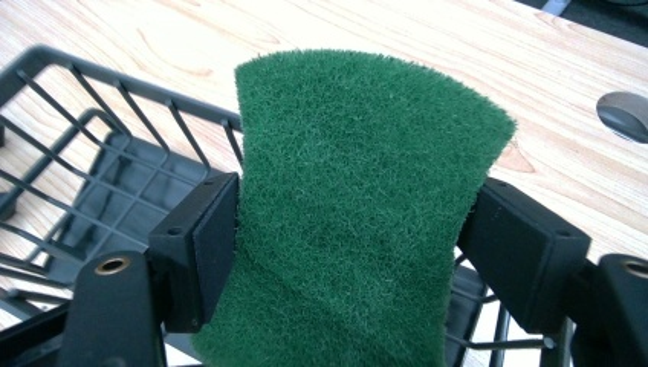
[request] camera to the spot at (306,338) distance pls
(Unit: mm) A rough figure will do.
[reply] 85
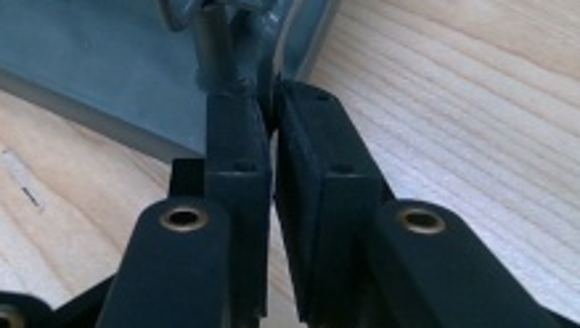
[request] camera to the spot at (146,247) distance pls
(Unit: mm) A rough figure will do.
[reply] 65
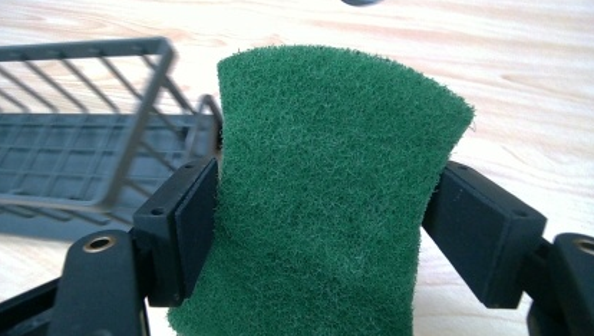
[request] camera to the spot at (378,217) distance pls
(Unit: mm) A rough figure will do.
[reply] 78
